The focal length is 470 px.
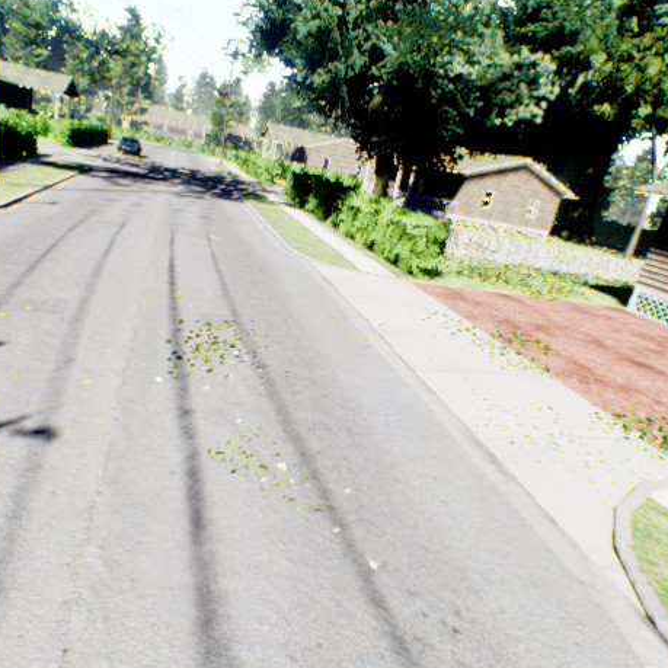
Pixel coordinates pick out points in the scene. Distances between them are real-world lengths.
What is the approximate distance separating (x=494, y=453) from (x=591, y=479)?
1253 mm

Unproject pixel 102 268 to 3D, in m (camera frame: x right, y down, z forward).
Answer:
(-5.19, -1.49, 10.37)

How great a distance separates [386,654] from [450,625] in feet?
2.07

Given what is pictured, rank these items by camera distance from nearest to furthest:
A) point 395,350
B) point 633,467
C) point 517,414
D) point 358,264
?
point 633,467, point 517,414, point 395,350, point 358,264

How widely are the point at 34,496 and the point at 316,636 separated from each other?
2677 mm

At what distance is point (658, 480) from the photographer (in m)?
6.35

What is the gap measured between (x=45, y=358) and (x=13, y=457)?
2.16m

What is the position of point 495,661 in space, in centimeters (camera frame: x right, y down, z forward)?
(120, 242, 355)

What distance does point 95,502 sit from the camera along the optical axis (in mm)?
4177

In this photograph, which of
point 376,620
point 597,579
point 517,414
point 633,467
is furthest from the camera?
point 517,414

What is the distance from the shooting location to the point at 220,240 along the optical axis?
15.7m

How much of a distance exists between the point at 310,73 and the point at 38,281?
13324 mm

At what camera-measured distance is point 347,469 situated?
17.5 ft

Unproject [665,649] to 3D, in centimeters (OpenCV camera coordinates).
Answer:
(274, 260, 395)

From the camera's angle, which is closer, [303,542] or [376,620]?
[376,620]

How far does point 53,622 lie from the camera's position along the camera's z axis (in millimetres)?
3169

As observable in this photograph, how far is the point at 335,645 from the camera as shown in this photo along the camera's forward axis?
134 inches

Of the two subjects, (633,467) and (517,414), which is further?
(517,414)

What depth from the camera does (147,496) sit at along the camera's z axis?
4.36 metres

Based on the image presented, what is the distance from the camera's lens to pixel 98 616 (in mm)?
3267

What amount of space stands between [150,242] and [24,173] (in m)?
11.6

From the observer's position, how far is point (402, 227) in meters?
16.5

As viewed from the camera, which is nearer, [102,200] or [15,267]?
[15,267]
